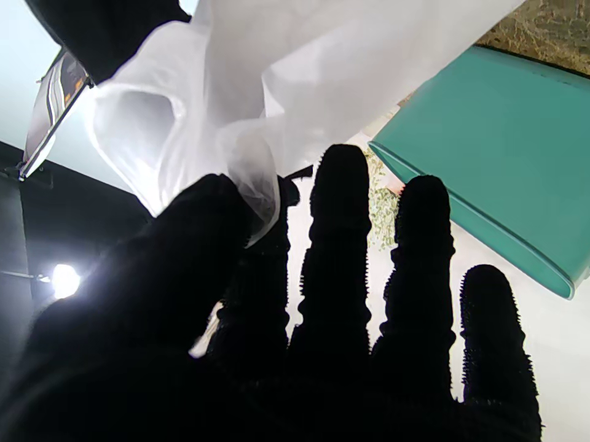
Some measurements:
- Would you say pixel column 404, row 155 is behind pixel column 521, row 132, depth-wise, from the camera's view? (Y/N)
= Y
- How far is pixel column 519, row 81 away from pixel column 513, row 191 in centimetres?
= 11.0
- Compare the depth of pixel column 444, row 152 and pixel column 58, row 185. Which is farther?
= pixel column 58, row 185
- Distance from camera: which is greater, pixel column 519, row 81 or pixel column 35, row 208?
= pixel column 35, row 208
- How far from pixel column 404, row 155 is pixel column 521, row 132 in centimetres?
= 10.4
